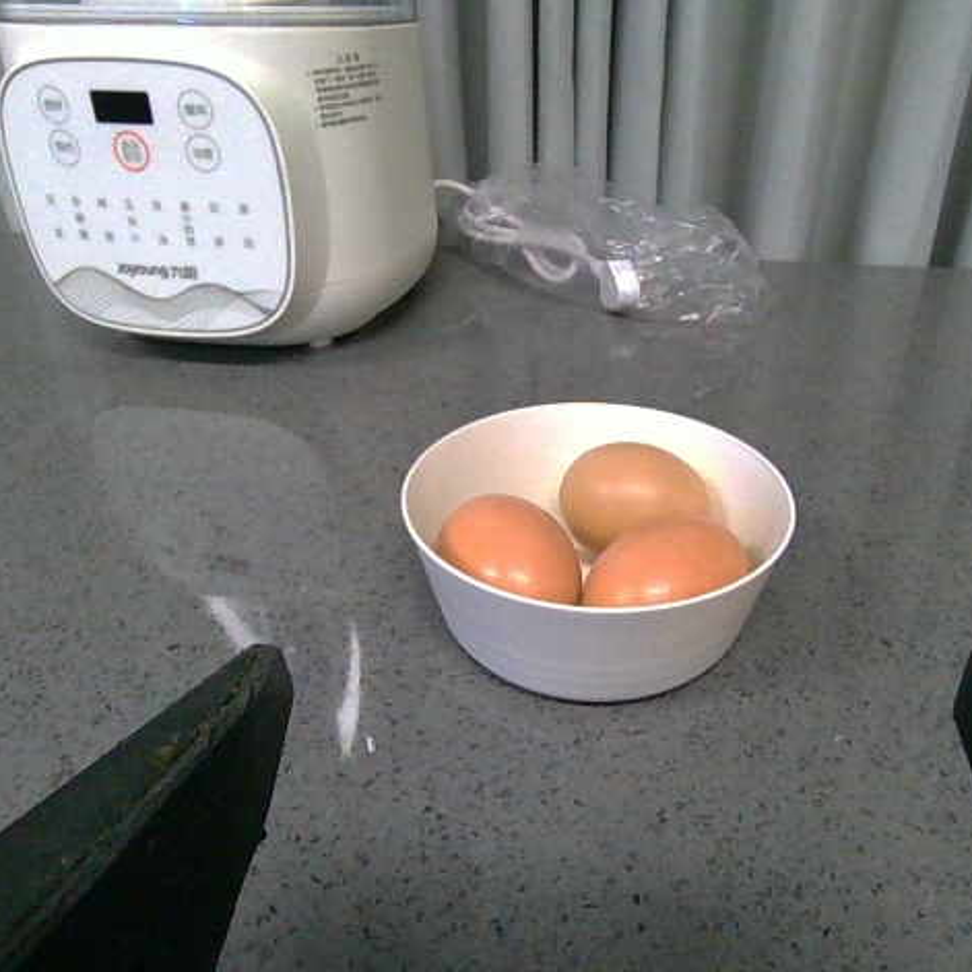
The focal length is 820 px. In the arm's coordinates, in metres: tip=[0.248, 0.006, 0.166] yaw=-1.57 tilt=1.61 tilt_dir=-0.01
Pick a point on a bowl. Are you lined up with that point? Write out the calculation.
Bowl: pixel (556, 651)
Going straight down, the gripper lands: below the image
Offset right in the image ≈ -0.006 m
Offset up in the image ≈ 0.093 m
Image right, in the arm's axes = (cos(yaw), sin(yaw)) = (cos(-1.57), sin(-1.57)) = (0.001, -1.000)
Image up, in the arm's axes = (-sin(yaw), cos(yaw)) = (1.000, 0.001)
Move = offset right × image right + offset up × image up = -0.006 × (0.001, -1.000) + 0.093 × (1.000, 0.001) = (0.093, 0.006) m
Target = tip + move = (0.248, 0.006) + (0.093, 0.006) = (0.341, 0.012) m
Length of the move = √(0.093² + 0.006²) = 0.093 m
Lined up (within 0.02 m)? 0.093 ≥ 0.02, so no
